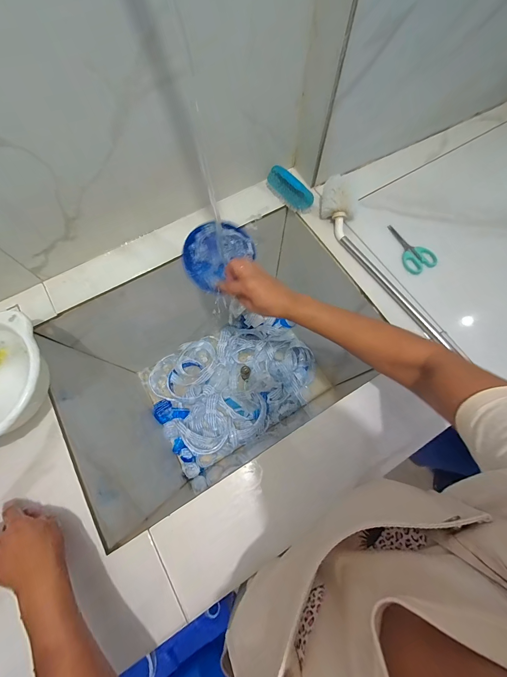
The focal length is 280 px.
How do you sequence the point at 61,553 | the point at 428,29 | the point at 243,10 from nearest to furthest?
the point at 61,553, the point at 243,10, the point at 428,29

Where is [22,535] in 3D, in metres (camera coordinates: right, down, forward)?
(-0.282, 0.240, 0.340)

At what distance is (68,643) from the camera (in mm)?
288

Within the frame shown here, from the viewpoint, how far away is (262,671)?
0.196 metres

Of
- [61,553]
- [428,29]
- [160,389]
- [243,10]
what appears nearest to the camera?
[61,553]

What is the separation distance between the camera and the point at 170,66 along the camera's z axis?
0.398 meters

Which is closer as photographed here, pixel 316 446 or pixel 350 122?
pixel 316 446

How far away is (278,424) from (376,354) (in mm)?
510

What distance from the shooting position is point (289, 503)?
1.441 ft

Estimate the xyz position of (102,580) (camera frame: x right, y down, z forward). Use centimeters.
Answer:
(-21.3, 34.0, 39.2)

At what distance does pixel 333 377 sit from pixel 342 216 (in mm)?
492

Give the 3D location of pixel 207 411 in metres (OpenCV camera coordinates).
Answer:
(-0.138, 0.221, 0.845)

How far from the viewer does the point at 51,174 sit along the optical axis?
414mm

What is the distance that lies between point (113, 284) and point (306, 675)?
23.79 inches

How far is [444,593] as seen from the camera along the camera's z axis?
0.170 meters

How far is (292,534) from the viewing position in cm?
41.7

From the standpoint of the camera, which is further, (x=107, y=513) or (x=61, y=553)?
(x=107, y=513)

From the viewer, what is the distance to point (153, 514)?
1.821 ft

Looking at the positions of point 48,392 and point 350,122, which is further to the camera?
point 350,122

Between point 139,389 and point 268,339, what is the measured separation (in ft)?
1.414

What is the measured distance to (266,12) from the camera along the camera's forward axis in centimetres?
41.1

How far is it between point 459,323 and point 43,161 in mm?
985

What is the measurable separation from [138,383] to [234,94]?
75.5 centimetres
